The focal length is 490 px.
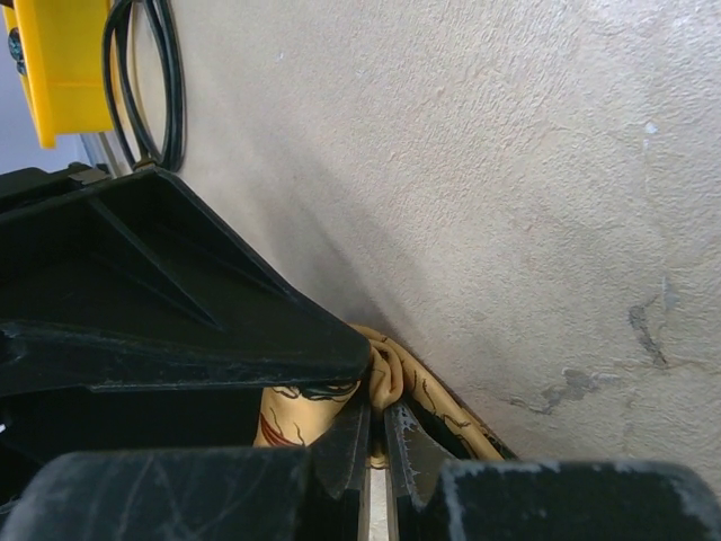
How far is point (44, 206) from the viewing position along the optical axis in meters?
0.115

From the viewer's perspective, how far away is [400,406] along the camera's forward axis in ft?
0.422

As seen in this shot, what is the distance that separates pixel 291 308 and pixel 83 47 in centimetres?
39.4

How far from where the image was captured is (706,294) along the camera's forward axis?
7.6 cm

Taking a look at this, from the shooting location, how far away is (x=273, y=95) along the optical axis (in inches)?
7.61

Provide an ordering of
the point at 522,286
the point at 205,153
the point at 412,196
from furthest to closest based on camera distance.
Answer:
the point at 205,153 > the point at 412,196 > the point at 522,286

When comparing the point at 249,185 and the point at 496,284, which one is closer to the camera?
the point at 496,284

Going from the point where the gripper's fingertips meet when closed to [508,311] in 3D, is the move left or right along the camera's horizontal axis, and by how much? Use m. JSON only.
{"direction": "right", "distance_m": 0.029}

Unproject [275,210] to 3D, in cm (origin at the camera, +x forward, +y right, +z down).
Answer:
(20.9, -3.6, -2.5)

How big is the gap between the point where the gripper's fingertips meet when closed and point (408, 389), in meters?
0.010

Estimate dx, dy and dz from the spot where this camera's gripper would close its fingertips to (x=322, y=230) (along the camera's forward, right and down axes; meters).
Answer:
(0.033, -0.019, -0.052)

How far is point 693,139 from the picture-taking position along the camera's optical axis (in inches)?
2.91

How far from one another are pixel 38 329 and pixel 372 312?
9.2cm

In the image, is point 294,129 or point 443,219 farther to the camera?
point 294,129

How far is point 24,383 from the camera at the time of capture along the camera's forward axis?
0.099m

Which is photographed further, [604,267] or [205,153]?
[205,153]

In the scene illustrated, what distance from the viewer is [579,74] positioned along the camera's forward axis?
0.088 m

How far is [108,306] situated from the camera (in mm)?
117

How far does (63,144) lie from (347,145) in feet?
2.342

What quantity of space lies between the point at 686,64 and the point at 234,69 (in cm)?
19.0

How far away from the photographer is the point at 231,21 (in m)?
0.214

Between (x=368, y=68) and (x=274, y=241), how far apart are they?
0.319 feet

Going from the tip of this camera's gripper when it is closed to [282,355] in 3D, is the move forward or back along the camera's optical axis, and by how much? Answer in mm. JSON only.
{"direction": "back", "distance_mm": 27}

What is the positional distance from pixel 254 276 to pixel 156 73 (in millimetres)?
252

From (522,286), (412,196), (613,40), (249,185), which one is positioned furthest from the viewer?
(249,185)

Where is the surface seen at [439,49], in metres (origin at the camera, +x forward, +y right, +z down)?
(0.116, 0.019, -0.053)

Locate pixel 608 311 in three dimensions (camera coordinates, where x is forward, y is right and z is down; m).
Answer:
(0.091, 0.048, 0.008)
